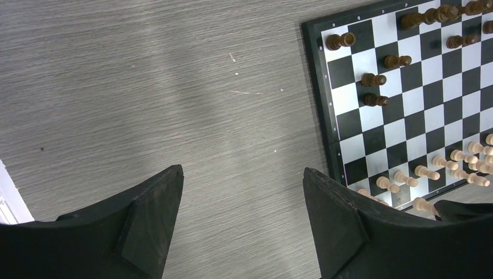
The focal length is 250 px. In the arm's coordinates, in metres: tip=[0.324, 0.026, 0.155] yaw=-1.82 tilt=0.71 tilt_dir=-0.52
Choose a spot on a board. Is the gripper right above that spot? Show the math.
Board: at (382, 139)
Where the gripper would land: (215, 132)
Error right in the picture ~ 0.214 m
Error up in the picture ~ -0.015 m
Picture right, in the arm's axes = (cos(yaw), sin(yaw)) = (cos(-1.82), sin(-1.82)) = (-0.247, -0.969)
Picture up, in the arm's axes = (-sin(yaw), cos(yaw)) = (0.969, -0.247)
Move = error right * picture right + error up * picture up = 0.214 * (-0.247, -0.969) + (-0.015) * (0.969, -0.247) = (-0.067, -0.204) m
New position = tip + move = (0.324, 0.026) + (-0.067, -0.204) = (0.257, -0.178) m
Length of the move = sqrt((-0.067)**2 + (-0.204)**2) = 0.215 m
Lined up (within 0.02 m)? 0.215 >= 0.02, so no
